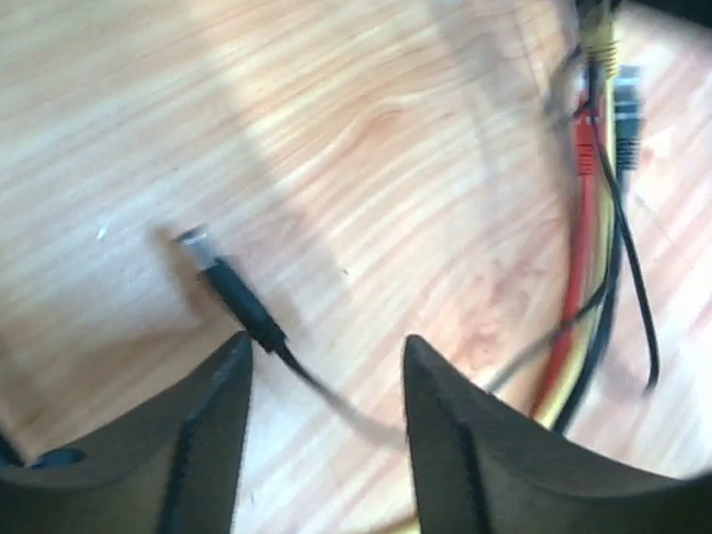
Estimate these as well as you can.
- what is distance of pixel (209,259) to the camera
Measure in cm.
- Roughly 14.8 centimeters.
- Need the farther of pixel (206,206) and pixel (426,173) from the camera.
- Pixel (426,173), it's more distant.
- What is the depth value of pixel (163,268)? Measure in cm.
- Depth: 14.2 centimeters.
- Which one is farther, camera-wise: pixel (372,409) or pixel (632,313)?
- My answer is pixel (632,313).
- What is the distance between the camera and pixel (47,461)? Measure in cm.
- About 7.1 centimeters.
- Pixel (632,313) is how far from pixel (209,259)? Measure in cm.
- Looks like 22.5 centimeters.
